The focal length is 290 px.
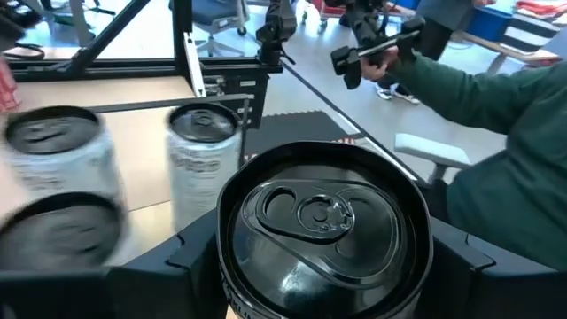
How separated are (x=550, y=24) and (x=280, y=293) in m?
2.992

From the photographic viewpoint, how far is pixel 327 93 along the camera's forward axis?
3.041 meters

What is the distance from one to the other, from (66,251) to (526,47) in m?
2.980

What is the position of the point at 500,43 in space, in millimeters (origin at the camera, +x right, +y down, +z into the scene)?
(1665, -920, 2197)

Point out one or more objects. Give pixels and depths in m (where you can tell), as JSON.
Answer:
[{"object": "canned beverage", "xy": [323, 221], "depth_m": 0.076}, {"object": "green sleeve", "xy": [483, 99]}]

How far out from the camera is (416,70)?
0.596 meters

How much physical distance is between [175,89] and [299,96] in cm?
224.2

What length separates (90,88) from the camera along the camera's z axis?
0.615 m

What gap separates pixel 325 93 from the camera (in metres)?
3.036

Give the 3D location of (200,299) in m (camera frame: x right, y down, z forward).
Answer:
(-0.020, 0.033, 0.068)

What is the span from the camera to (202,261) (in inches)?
2.67

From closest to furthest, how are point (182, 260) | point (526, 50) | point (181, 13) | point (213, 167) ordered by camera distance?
1. point (182, 260)
2. point (213, 167)
3. point (181, 13)
4. point (526, 50)

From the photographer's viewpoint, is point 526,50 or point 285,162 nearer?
point 285,162

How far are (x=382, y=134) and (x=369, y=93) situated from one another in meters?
0.946

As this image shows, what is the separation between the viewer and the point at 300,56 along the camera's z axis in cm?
390.6

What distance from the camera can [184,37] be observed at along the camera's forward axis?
2.192 feet

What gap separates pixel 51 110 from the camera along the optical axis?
196 millimetres

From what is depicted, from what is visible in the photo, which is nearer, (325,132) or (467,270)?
(467,270)
